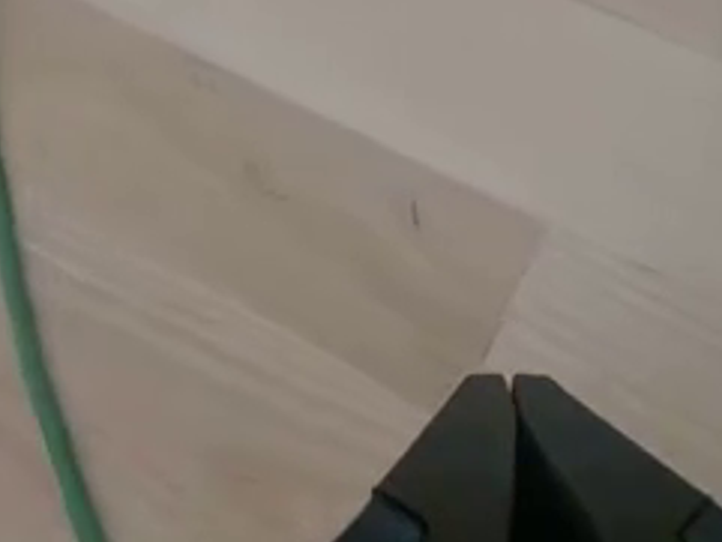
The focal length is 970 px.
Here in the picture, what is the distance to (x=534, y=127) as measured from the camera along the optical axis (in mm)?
208

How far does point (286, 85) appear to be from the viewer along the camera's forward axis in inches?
9.09

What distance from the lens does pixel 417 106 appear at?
0.218 metres

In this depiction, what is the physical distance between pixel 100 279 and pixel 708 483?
151 millimetres

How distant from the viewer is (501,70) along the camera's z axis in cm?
21.2

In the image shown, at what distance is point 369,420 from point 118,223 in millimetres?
82

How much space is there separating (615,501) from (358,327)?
149 mm

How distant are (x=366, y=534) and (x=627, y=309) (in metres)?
0.142

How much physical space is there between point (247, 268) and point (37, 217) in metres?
0.062

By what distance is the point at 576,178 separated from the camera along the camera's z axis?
8.05 inches

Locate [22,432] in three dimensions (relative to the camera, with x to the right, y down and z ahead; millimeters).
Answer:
(-85, 41, 252)

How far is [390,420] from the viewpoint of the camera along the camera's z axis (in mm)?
216

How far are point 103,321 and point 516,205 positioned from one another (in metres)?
0.108

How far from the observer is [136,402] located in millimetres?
240

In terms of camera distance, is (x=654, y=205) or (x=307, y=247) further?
(x=307, y=247)

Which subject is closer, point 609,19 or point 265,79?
point 609,19

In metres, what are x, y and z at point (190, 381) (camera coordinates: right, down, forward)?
(-0.040, 0.026, 0.235)

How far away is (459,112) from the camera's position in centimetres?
21.5

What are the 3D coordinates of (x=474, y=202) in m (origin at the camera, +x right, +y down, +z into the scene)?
(0.025, -0.015, 0.212)

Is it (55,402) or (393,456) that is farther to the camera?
(55,402)

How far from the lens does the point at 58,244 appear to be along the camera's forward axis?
0.251 meters
